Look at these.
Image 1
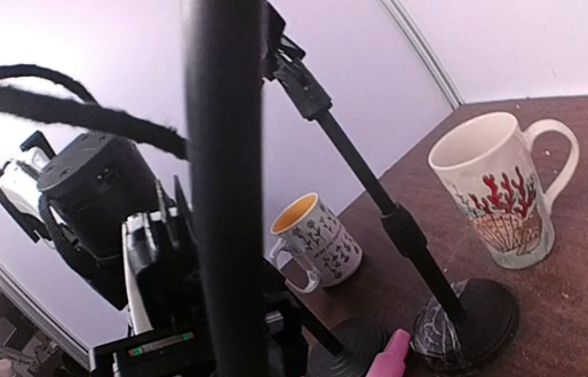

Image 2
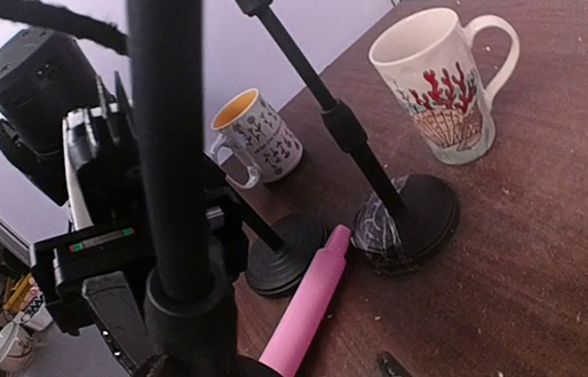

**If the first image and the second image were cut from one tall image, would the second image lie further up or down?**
down

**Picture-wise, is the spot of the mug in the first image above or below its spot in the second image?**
below

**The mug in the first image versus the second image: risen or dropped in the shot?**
dropped

